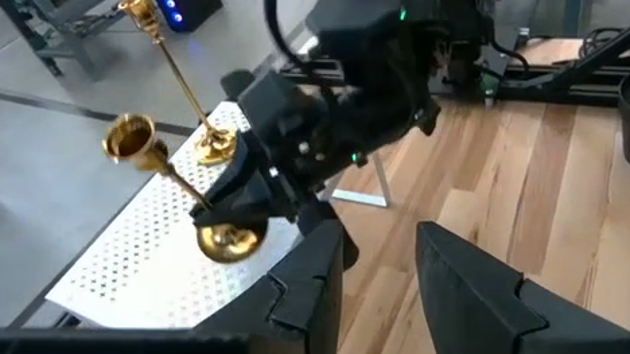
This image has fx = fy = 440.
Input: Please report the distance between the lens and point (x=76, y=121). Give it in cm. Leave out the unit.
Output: 313.2
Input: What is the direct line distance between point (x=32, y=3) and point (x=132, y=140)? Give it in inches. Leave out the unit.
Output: 145.1
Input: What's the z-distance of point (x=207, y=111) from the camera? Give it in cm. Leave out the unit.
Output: 269.7
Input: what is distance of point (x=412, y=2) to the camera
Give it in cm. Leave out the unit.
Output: 30.3
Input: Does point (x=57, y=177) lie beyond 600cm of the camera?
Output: no
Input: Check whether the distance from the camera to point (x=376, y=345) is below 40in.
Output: yes
